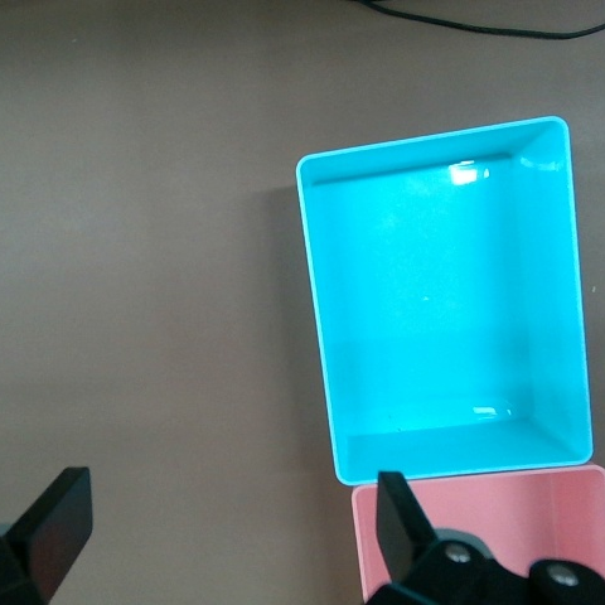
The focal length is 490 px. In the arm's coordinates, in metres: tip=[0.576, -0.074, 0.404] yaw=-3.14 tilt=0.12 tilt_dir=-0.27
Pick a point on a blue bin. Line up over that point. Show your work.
Blue bin: pixel (320, 329)
Going straight down, the gripper lands at: (298, 326)
Error right in the image ≈ 0.027 m
Error up in the image ≈ 0.010 m
Image right, in the arm's axes = (cos(yaw), sin(yaw)) = (cos(-3.14), sin(-3.14)) = (-1.000, -0.002)
Image up, in the arm's axes = (-sin(yaw), cos(yaw)) = (0.002, -1.000)
Move = error right · image right + error up · image up = 0.027 · (-1.000, -0.002) + 0.010 · (0.002, -1.000) = (-0.027, -0.010) m
Goal = tip + move = (0.576, -0.074) + (-0.027, -0.010) = (0.549, -0.084) m
Length of the move = √((-0.027)² + (-0.010)²) = 0.029 m
Lined up before moving (within 0.02 m)? 0.029 ≥ 0.02, so no
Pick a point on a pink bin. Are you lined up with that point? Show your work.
Pink bin: pixel (368, 555)
Going straight down, the gripper lands at: (298, 326)
Error right in the image ≈ 0.079 m
Error up in the image ≈ -0.245 m
Image right, in the arm's axes = (cos(yaw), sin(yaw)) = (cos(-3.14), sin(-3.14)) = (-1.000, -0.002)
Image up, in the arm's axes = (-sin(yaw), cos(yaw)) = (0.002, -1.000)
Move = error right · image right + error up · image up = 0.079 · (-1.000, -0.002) + (-0.245) · (0.002, -1.000) = (-0.079, 0.245) m
Goal = tip + move = (0.576, -0.074) + (-0.079, 0.245) = (0.497, 0.171) m
Length of the move = √((-0.079)² + 0.245²) = 0.257 m
Lined up (within 0.02 m)? 0.257 ≥ 0.02, so no
